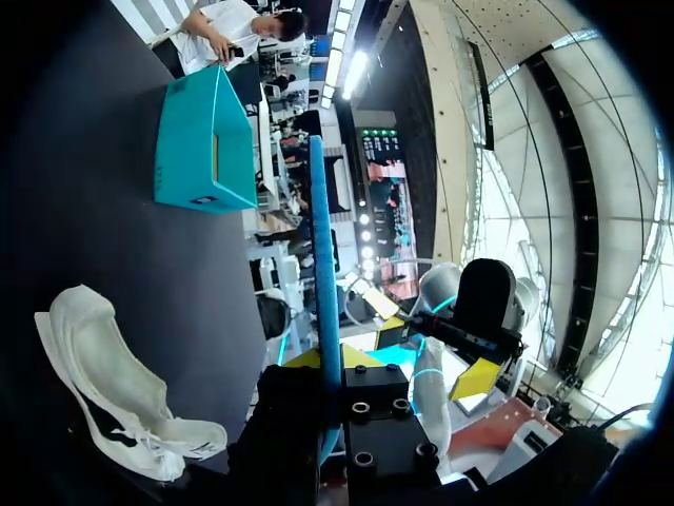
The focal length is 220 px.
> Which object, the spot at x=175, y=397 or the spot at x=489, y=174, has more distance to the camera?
The spot at x=489, y=174 is farther.
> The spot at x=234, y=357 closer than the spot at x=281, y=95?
yes
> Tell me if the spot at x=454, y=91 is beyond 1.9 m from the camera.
yes
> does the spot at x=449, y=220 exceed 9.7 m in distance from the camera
no
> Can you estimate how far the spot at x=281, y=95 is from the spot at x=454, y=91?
4.67 m
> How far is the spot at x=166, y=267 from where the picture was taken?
Roughly 0.35 m.
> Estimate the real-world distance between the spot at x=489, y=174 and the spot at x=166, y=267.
I get 6.14 m.
